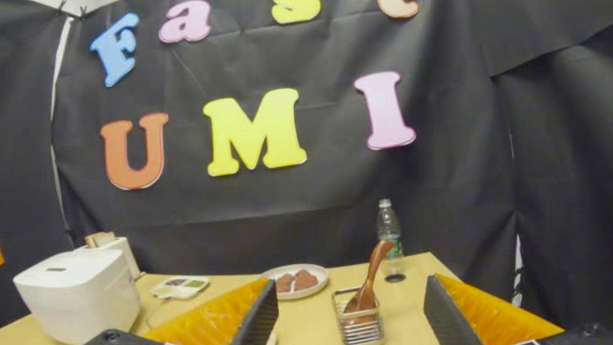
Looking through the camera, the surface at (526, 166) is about 817 mm away.
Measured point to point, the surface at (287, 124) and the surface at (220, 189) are 354 mm apart.
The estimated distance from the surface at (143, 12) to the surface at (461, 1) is 1401 mm.
